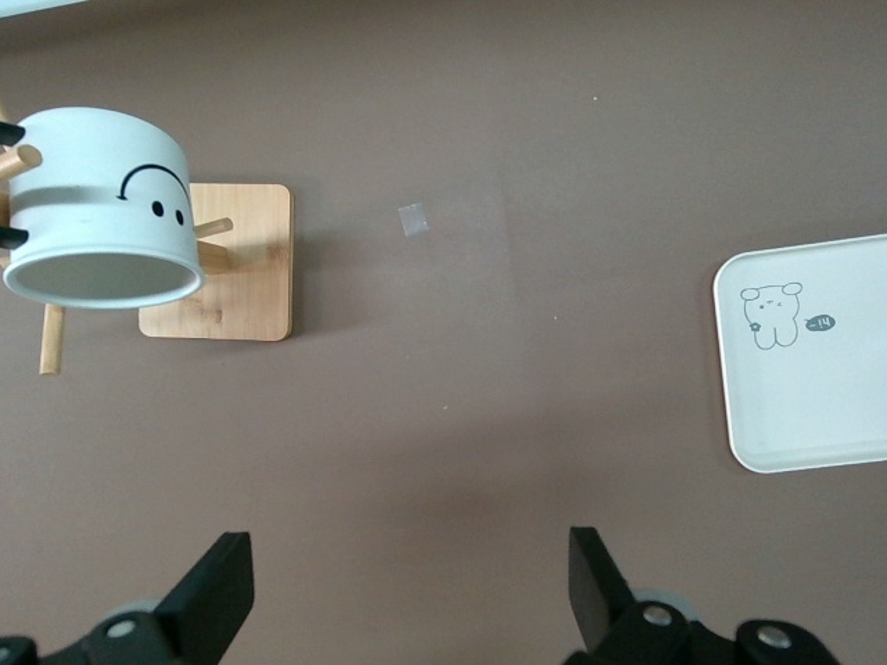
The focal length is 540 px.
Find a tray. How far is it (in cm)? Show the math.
Pixel: (798, 311)
Endpoints: (798, 247), (821, 466)
Size in pixels = √((821 - 798)² + (466 - 247)²) = 220 px
Actual size ≈ 21.9 cm
Depth = focal length × actual size / size in pixels = 540 × 21.9 / 220 = 53.8 cm
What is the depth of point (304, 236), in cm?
55.2
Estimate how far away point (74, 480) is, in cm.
57.9
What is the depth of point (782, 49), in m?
0.516
